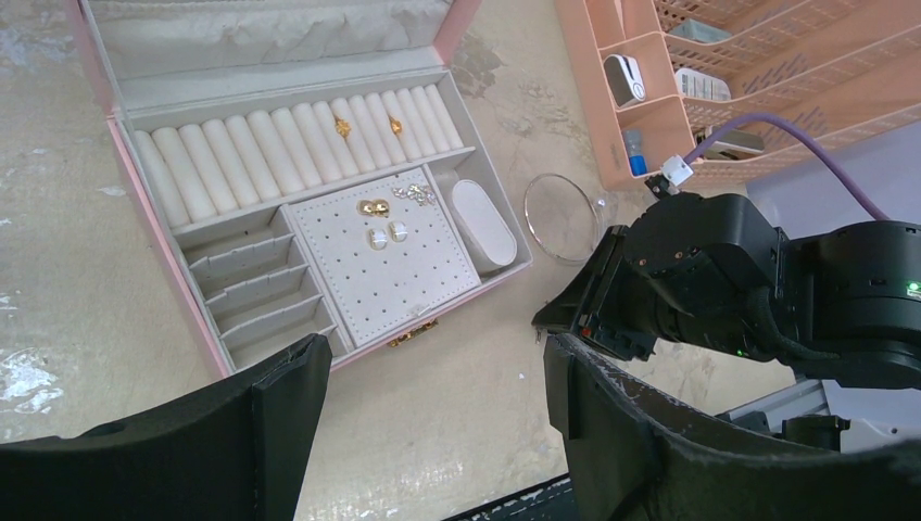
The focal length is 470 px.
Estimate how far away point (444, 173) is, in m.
0.36
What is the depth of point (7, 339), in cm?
25.7
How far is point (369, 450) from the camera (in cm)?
35.0
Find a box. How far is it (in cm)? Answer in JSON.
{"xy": [193, 62], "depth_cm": 25.1}
